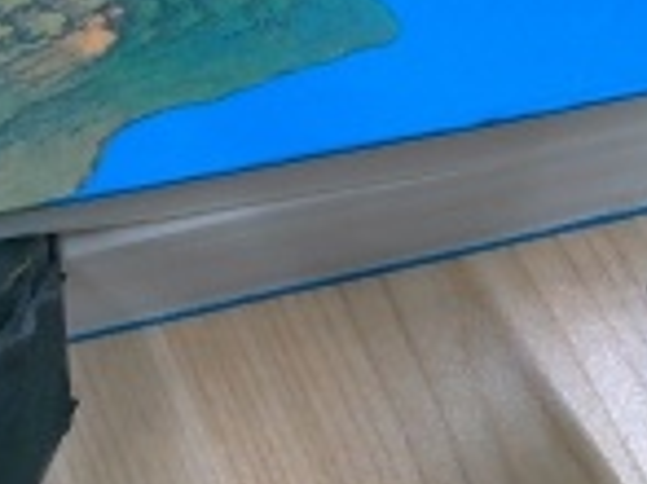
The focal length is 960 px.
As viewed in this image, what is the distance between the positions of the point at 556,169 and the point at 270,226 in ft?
0.11

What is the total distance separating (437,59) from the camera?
0.315 ft

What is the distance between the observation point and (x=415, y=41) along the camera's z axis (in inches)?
3.81

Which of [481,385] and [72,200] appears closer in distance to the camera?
[72,200]

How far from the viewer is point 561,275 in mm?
125

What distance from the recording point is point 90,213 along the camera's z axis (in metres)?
0.08

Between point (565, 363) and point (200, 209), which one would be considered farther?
point (565, 363)

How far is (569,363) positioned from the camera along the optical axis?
12.0cm

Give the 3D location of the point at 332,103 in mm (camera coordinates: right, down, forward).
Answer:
(1, -14, 93)

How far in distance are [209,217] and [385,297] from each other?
0.03 meters

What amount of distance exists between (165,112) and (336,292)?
0.136ft

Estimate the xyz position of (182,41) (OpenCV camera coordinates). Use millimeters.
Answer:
(-14, -20, 94)

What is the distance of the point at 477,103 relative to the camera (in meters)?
0.09

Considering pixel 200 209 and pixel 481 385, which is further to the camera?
pixel 481 385

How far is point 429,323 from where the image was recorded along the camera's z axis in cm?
12.1

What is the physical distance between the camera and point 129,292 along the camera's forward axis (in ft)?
0.36

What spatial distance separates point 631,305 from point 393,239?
3.3 cm

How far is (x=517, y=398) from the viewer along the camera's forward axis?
11.8 cm

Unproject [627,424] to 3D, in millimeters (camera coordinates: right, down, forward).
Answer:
(37, 22, 118)

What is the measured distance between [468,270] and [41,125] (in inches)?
2.51
